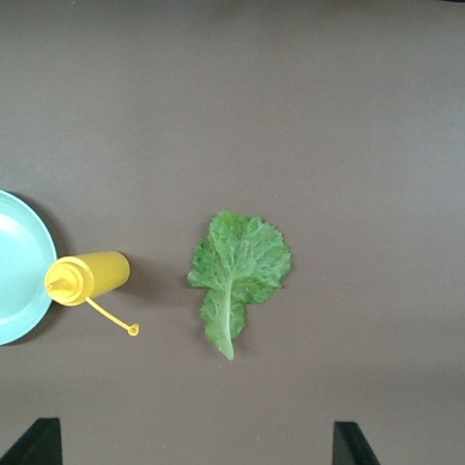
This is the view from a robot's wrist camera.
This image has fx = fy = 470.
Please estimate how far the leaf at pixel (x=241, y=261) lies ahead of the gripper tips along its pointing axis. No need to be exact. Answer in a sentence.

Depth-wise, along the approach, the leaf at pixel (x=241, y=261) lies in front of the fingers by 39cm.

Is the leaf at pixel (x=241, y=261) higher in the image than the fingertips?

Yes.

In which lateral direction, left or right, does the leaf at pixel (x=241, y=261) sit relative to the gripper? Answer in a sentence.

For alignment with the leaf at pixel (x=241, y=261), the direction of travel is right.

